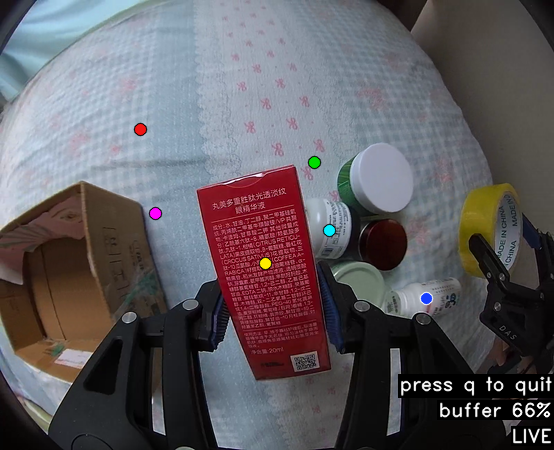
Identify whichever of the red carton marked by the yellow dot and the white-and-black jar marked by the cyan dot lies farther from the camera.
the white-and-black jar
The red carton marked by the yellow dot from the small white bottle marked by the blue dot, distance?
21 centimeters
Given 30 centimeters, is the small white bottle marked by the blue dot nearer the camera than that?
yes
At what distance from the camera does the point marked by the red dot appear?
21 centimeters
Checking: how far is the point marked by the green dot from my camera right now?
23 centimeters
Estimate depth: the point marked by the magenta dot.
20 centimeters
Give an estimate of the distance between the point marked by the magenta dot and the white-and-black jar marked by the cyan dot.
18 centimeters
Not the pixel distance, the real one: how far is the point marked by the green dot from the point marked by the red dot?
21 centimeters
